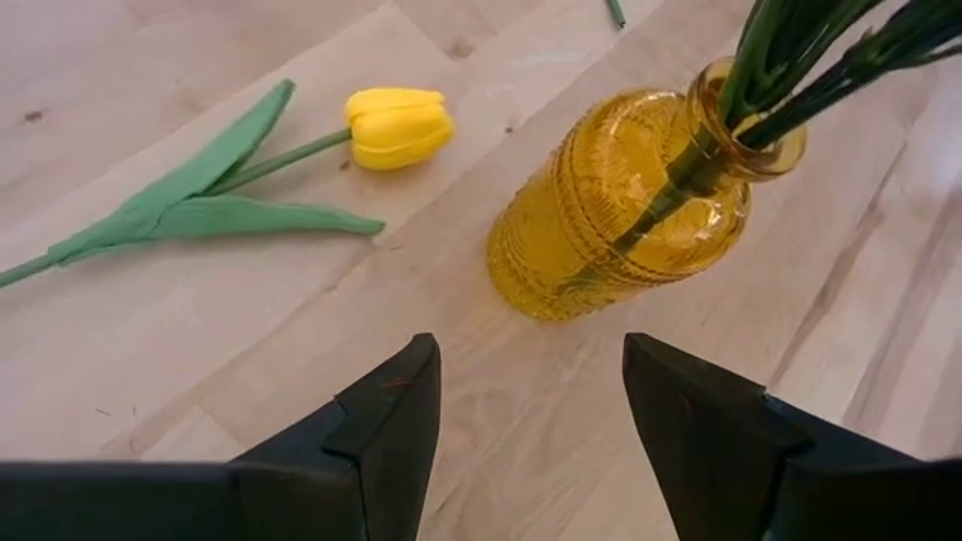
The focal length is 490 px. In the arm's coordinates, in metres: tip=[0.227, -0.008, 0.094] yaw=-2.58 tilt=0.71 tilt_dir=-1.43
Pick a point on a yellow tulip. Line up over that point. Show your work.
Yellow tulip: at (394, 125)
Spot straight below the gripper: (427, 388)
Error right in the picture: about -0.024 m
Error up in the picture: about 0.103 m
Picture right, in the arm's axes = (cos(yaw), sin(yaw)) = (cos(-2.58), sin(-2.58)) = (-0.846, -0.533)
Picture up, in the arm's axes = (-sin(yaw), cos(yaw)) = (0.533, -0.846)
Move = error right * picture right + error up * picture up = -0.024 * (-0.846, -0.533) + 0.103 * (0.533, -0.846) = (0.075, -0.074) m
Goal = tip + move = (0.227, -0.008) + (0.075, -0.074) = (0.302, -0.082) m
Distance to move = sqrt(0.075^2 + (-0.074)^2) = 0.105 m
Lined up to begin with (within 0.02 m)? 0.105 >= 0.02, so no
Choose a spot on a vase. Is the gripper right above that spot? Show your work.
Vase: at (617, 211)
Spot straight below the gripper: (427, 388)
Error right in the picture: about 0.034 m
Error up in the picture: about 0.047 m
Picture right, in the arm's axes = (cos(yaw), sin(yaw)) = (cos(-2.58), sin(-2.58)) = (-0.846, -0.533)
Picture up, in the arm's axes = (-sin(yaw), cos(yaw)) = (0.533, -0.846)
Move = error right * picture right + error up * picture up = 0.034 * (-0.846, -0.533) + 0.047 * (0.533, -0.846) = (-0.004, -0.058) m
Goal = tip + move = (0.227, -0.008) + (-0.004, -0.058) = (0.223, -0.066) m
Distance to move = sqrt((-0.004)^2 + (-0.058)^2) = 0.058 m
Lined up (within 0.02 m)? 0.058 >= 0.02, so no
